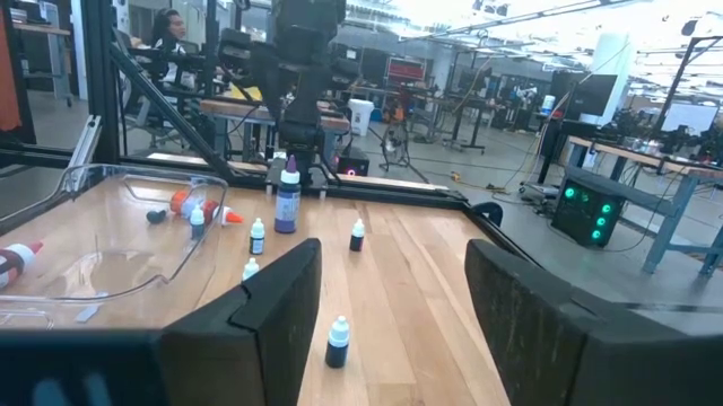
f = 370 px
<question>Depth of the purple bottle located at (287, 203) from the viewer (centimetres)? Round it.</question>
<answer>56 cm</answer>
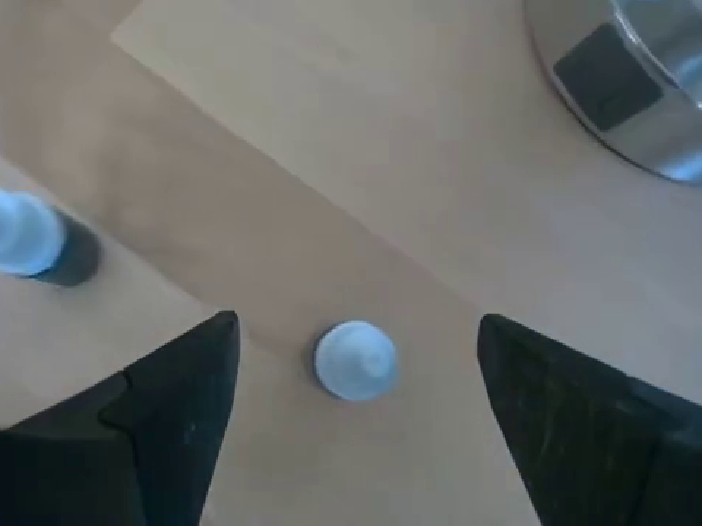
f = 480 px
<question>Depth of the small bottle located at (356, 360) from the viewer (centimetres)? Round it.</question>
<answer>14 cm</answer>
